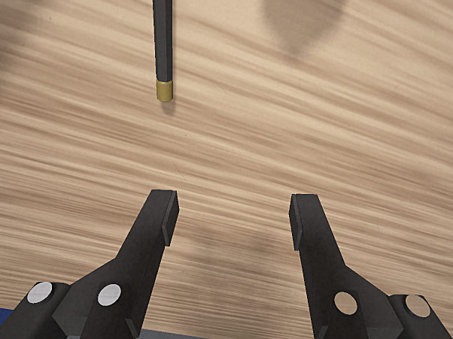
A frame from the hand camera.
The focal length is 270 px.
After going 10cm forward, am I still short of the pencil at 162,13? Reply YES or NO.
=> NO
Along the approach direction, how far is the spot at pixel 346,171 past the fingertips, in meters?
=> 0.07
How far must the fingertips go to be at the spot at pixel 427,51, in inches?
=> 5
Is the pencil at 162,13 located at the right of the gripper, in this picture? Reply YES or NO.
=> NO
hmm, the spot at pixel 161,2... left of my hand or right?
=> left
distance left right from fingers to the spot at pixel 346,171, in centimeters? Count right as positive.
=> +7
